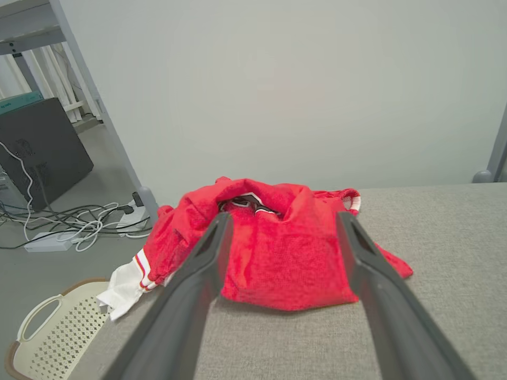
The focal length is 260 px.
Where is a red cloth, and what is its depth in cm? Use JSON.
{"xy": [284, 276], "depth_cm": 22.7}
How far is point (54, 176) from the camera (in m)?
1.361
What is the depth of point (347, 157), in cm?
66.7
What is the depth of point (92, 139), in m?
2.274
